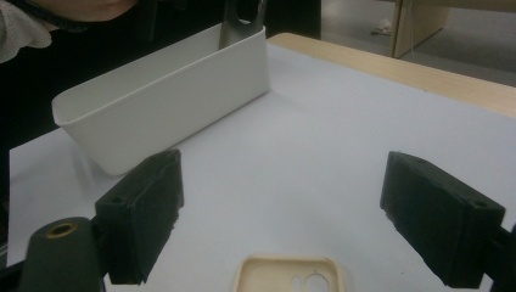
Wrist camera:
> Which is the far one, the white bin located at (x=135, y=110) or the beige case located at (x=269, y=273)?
the white bin
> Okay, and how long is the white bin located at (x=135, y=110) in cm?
25.9 centimetres
